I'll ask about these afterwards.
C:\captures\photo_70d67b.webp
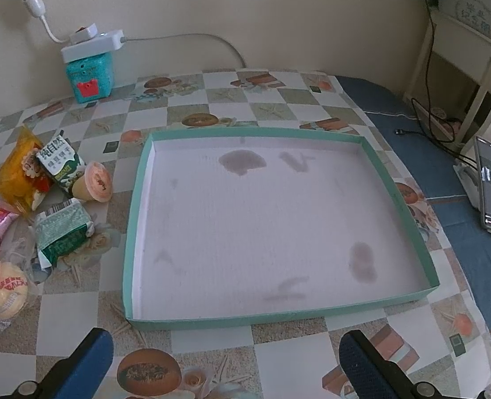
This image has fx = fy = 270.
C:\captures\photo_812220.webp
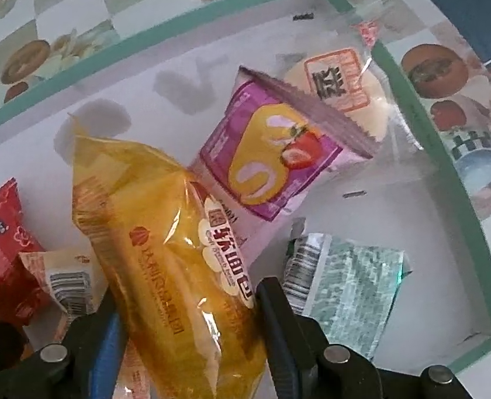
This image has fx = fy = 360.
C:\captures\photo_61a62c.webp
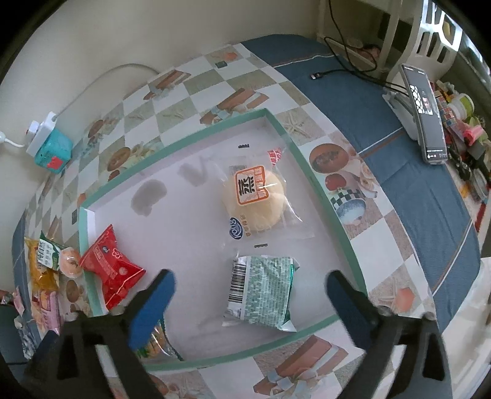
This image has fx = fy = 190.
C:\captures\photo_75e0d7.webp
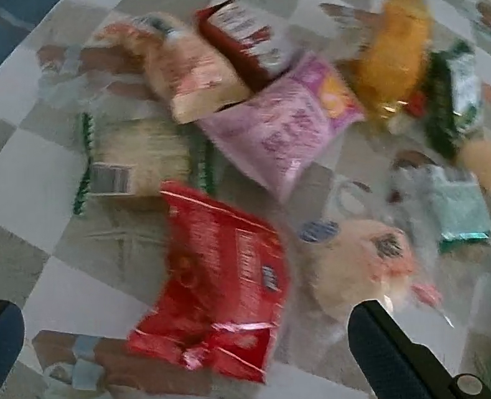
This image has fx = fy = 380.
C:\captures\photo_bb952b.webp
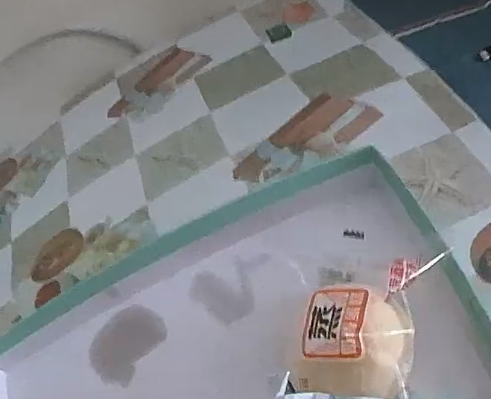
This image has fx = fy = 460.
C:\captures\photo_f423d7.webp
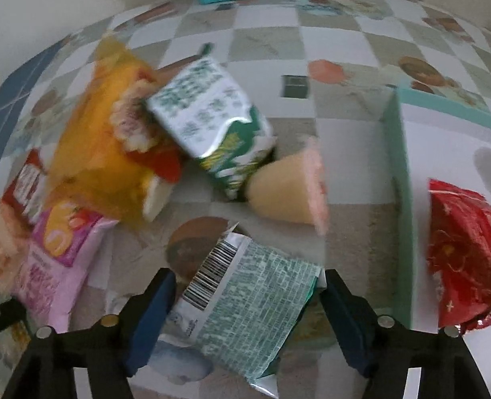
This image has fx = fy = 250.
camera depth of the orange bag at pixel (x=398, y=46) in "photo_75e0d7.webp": 29 cm
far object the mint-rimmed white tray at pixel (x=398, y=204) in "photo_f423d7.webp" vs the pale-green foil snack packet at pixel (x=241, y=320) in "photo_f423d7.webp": The mint-rimmed white tray
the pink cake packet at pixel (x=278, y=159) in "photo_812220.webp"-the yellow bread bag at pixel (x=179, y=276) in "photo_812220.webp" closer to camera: The yellow bread bag
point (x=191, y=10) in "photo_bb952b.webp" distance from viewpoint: 46 cm
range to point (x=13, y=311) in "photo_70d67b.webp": 16 cm
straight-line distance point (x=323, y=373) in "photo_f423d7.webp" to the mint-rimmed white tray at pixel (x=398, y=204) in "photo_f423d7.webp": 11 cm
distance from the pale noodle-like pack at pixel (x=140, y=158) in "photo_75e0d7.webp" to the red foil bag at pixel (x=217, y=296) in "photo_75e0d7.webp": 11 cm
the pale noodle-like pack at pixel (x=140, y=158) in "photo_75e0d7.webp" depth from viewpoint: 26 cm
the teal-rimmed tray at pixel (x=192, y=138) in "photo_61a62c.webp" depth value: 20 cm
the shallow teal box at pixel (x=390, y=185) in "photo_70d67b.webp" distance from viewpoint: 31 cm
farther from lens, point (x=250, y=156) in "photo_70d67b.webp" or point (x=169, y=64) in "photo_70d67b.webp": Point (x=169, y=64) in "photo_70d67b.webp"
